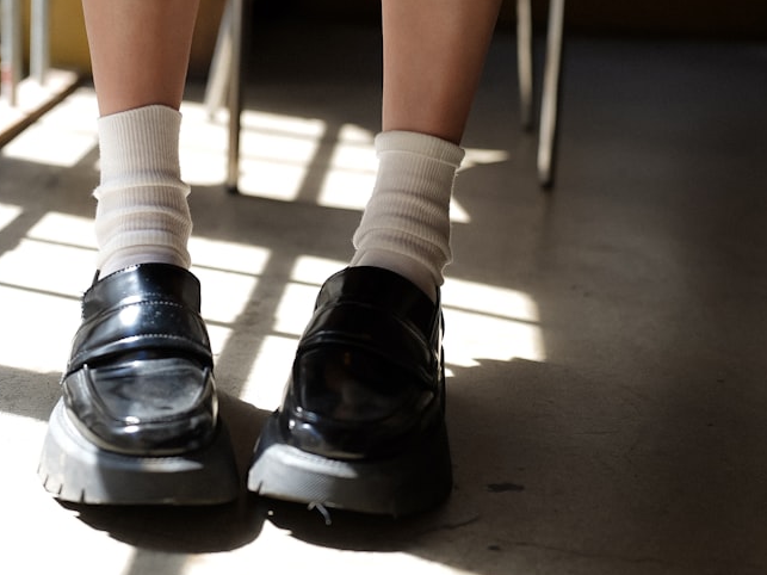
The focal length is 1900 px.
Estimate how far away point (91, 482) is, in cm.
113.8
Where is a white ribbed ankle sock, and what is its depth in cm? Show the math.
Location: (141, 191)
Edges: (141, 107), (142, 263)
Span in pixels = √((142 − 141)² + (263 − 107)²) = 156 px
True span ≈ 10.3 cm
Distance = focal length × true span ÷ span in pixels = 1900 × 10.3 ÷ 156 = 125.4 cm
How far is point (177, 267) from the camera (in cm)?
123.5
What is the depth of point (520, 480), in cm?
120.5
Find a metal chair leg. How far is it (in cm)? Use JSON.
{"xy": [552, 78], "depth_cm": 186.2}
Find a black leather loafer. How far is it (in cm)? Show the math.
Location: (362, 403)
Edges: (338, 506), (390, 272)
Span in pixels = √((390 − 338)² + (506 − 272)²) = 240 px
True span ≈ 14.7 cm
Distance = focal length × true span ÷ span in pixels = 1900 × 14.7 ÷ 240 = 116.4 cm
